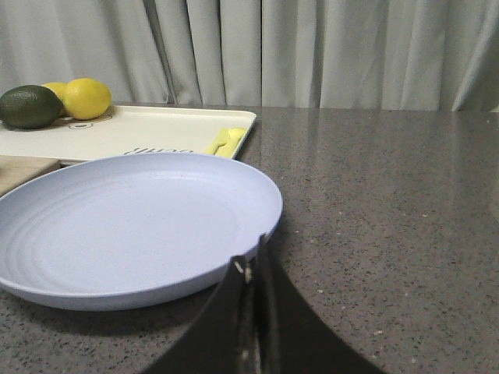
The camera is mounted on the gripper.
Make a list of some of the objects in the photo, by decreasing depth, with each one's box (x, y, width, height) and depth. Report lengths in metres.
yellow lemon: [42, 82, 25, 34], 0.615 m
yellow lemon: [63, 78, 48, 42], 0.607 m
white cutting board: [0, 106, 256, 58], 0.584 m

